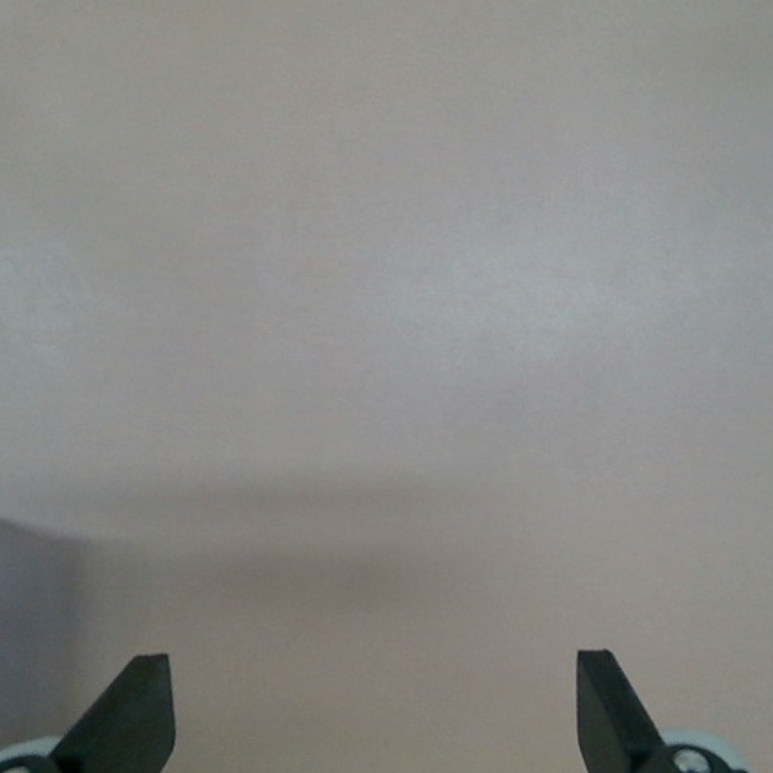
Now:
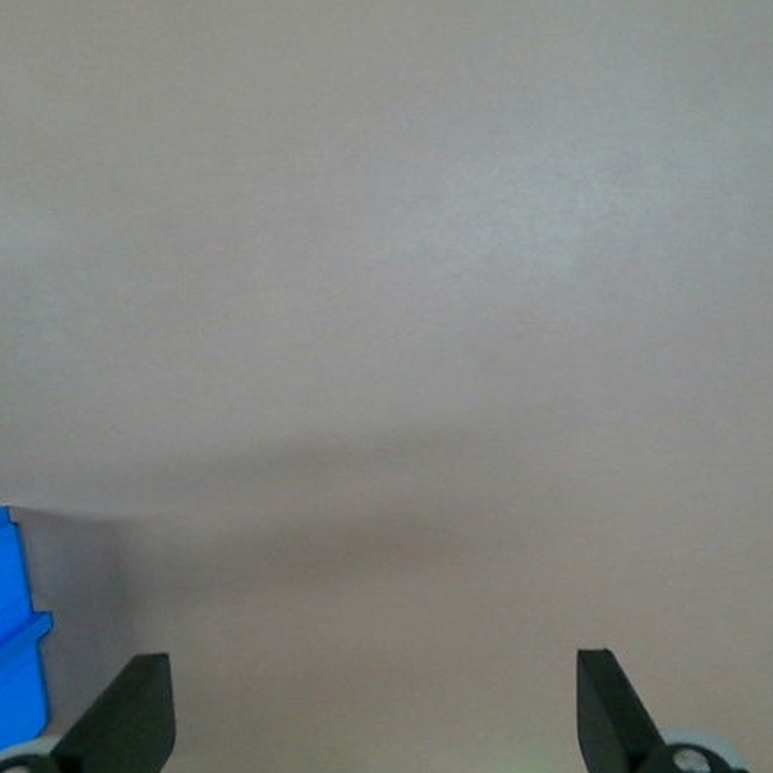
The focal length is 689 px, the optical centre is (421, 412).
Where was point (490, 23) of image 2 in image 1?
[512, 122]
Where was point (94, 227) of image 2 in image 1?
[107, 251]
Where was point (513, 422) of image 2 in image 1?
[484, 497]
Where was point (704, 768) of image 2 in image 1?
on the gripper
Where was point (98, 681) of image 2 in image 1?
[28, 702]
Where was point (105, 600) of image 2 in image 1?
[51, 619]
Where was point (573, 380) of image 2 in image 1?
[547, 464]
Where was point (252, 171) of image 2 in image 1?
[269, 221]
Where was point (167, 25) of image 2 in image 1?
[210, 76]
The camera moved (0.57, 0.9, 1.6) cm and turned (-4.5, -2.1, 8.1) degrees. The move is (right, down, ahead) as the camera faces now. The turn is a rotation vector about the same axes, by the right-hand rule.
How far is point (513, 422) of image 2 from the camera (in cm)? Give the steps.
Match in image 1: (484, 497)
Lens distortion: small
Without the rotation = (484, 497) rotated by (4.5, 2.1, -8.1) degrees = (517, 431)
Parallax in y = 431 - 422 = 9 px, too small to triangulate
Depth ≈ 66.7 cm
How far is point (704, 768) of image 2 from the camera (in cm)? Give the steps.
Match in image 1: it moves with the camera, so can't triangulate
Depth ≈ 10.1 cm
